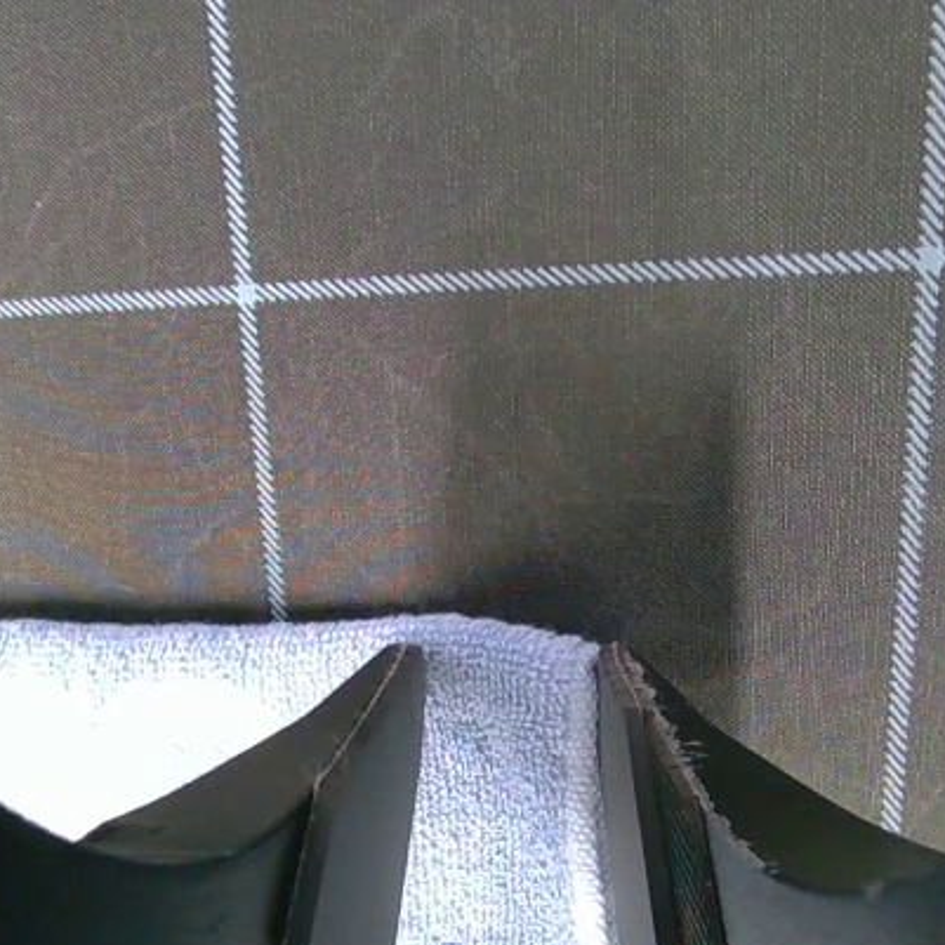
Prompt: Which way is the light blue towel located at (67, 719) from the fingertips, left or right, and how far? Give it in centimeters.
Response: Just about 8.2 centimeters to the left.

